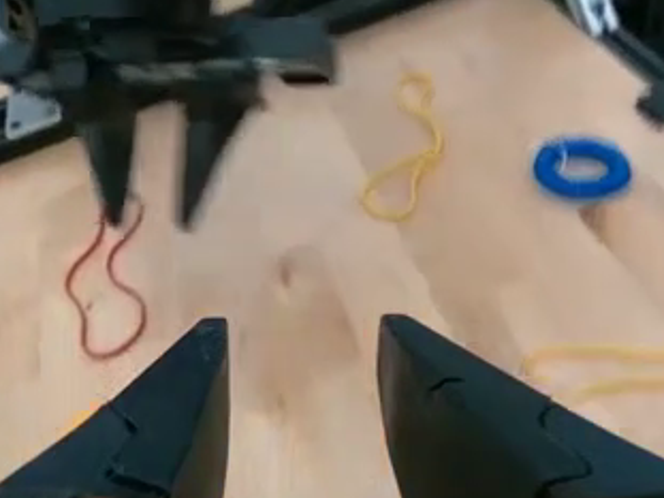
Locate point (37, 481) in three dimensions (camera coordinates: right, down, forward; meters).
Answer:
(-0.025, 0.020, 0.057)

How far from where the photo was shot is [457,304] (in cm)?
38.8

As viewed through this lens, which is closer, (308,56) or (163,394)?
(163,394)

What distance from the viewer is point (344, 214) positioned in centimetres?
44.7

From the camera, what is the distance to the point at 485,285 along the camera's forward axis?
39.4cm

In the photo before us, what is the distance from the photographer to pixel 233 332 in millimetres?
403

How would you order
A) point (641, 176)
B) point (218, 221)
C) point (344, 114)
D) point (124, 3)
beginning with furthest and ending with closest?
point (344, 114), point (218, 221), point (641, 176), point (124, 3)

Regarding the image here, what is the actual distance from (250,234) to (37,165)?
223 millimetres

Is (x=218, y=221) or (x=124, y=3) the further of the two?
(x=218, y=221)

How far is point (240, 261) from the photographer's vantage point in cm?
43.7

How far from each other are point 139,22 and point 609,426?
0.280 metres

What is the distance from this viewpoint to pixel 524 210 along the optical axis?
1.387 feet

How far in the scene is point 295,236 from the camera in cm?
44.2

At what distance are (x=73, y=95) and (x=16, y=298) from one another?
19.1cm

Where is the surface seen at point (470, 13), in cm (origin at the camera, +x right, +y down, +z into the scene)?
(10.9, -18.7, 56.3)

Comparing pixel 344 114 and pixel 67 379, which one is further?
pixel 344 114

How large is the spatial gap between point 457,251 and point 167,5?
214mm

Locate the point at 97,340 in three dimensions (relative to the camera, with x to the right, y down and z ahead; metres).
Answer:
(-0.146, 0.057, 0.416)

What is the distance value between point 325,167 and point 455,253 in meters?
0.117

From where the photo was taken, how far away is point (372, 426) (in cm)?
35.1

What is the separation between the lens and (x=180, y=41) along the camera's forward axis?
31.2 cm

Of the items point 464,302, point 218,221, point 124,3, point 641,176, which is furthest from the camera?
point 218,221

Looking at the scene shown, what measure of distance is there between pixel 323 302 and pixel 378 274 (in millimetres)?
36
